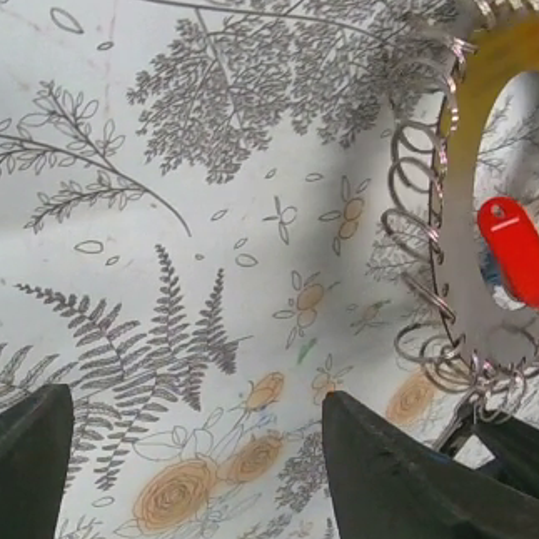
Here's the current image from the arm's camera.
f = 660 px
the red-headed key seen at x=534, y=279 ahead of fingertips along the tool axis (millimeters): 91
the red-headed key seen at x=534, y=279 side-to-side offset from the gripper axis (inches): right by 5.1
